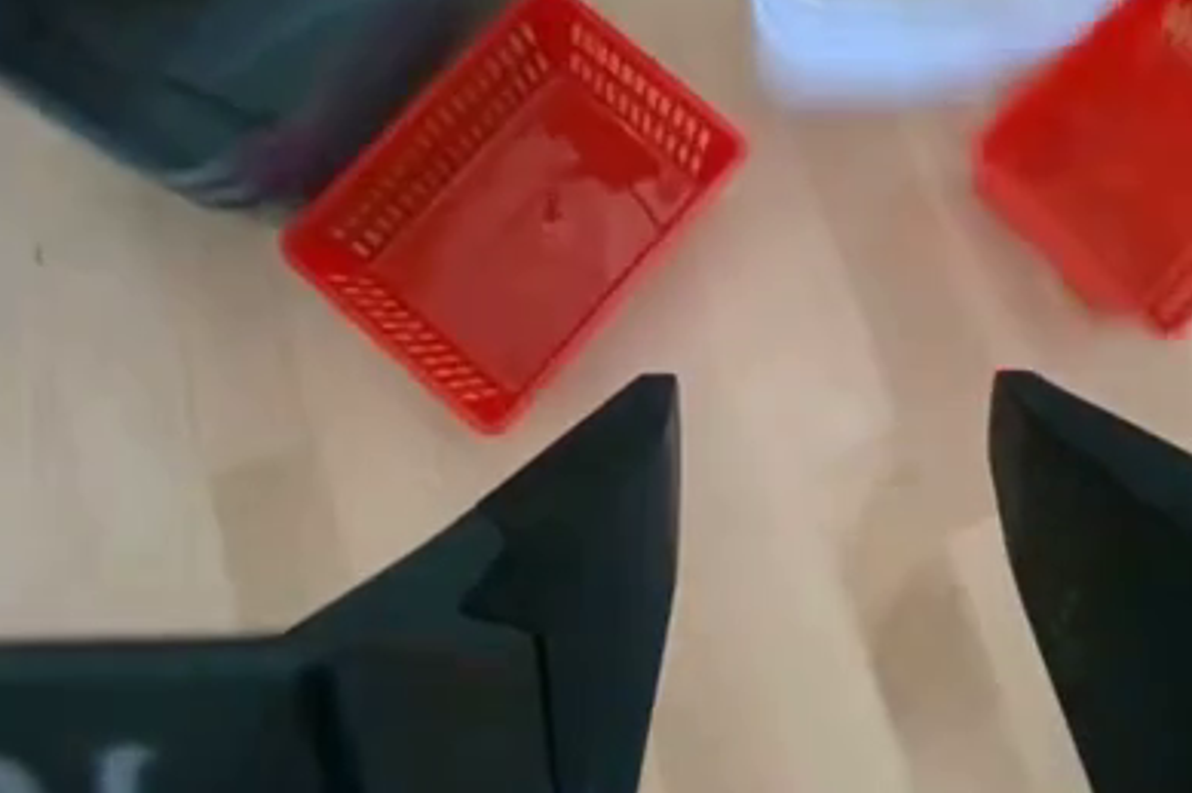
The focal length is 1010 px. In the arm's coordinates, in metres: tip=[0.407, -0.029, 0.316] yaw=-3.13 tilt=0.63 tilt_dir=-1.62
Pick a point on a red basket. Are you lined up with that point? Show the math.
Red basket: at (476, 243)
Going straight down, the gripper lands at: (738, 499)
Error right in the picture ≈ -0.117 m
Error up in the picture ≈ 0.110 m
Picture right, in the arm's axes = (cos(yaw), sin(yaw)) = (cos(-3.13), sin(-3.13)) = (-1.000, -0.012)
Picture up, in the arm's axes = (-sin(yaw), cos(yaw)) = (0.012, -1.000)
Move = error right × picture right + error up × picture up = -0.117 × (-1.000, -0.012) + 0.110 × (0.012, -1.000) = (0.118, -0.109) m
Goal = tip + move = (0.407, -0.029) + (0.118, -0.109) = (0.525, -0.138) m
Distance to move = √(0.118² + (-0.109)²) = 0.161 m
Lined up (within 0.02 m)? 0.161 ≥ 0.02, so no
